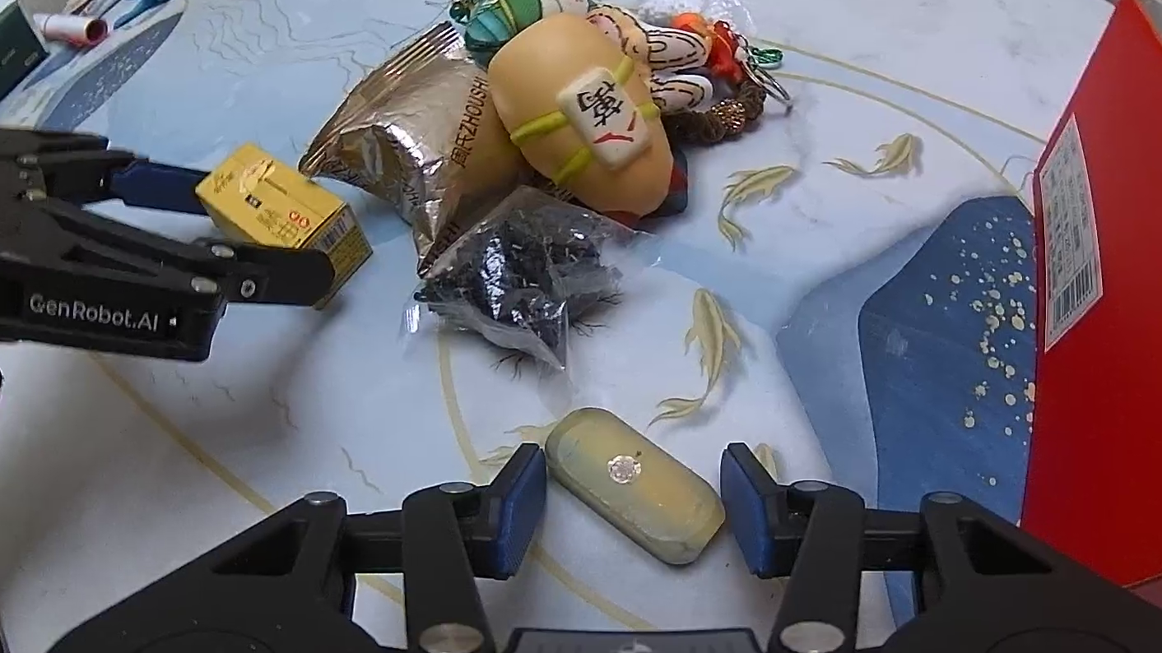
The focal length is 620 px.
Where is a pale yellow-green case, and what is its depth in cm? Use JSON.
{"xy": [635, 497], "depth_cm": 15.3}
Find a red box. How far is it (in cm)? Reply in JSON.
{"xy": [1158, 340], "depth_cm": 11.5}
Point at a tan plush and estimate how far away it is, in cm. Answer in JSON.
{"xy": [590, 126], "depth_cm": 18.2}
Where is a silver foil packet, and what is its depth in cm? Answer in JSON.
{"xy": [409, 142], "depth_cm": 18.8}
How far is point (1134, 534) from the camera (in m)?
0.100
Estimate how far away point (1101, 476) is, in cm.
12.4
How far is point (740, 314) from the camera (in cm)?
20.2
